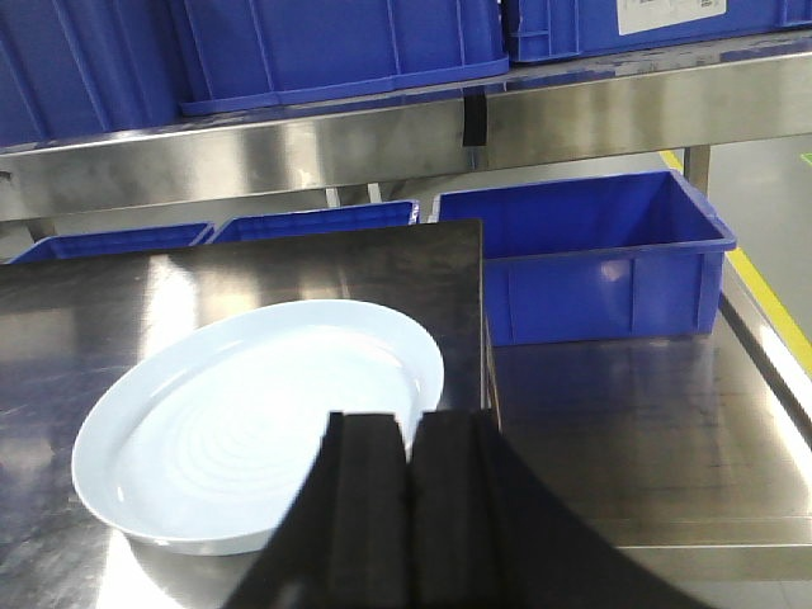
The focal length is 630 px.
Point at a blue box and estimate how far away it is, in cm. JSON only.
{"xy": [255, 53], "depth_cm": 63.8}
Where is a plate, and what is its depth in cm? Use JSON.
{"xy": [196, 451], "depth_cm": 32.7}
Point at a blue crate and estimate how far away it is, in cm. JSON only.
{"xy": [615, 256], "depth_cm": 103.0}
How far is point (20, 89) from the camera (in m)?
0.578
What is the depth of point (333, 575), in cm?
7.6
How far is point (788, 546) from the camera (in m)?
0.674
